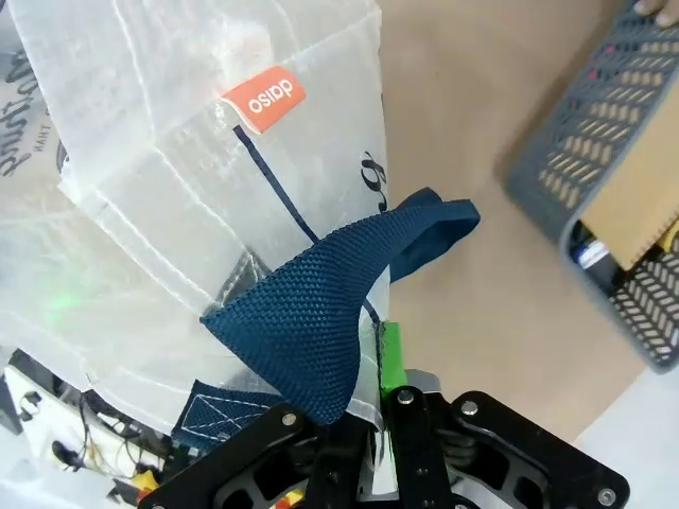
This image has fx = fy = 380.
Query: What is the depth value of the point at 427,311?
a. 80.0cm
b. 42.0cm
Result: b
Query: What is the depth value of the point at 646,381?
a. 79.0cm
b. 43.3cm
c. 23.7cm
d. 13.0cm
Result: b
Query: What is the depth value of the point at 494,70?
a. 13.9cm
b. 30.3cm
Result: b
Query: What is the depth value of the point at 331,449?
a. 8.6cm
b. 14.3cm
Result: a
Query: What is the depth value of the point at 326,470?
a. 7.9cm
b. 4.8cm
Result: a
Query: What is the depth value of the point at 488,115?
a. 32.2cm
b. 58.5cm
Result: a
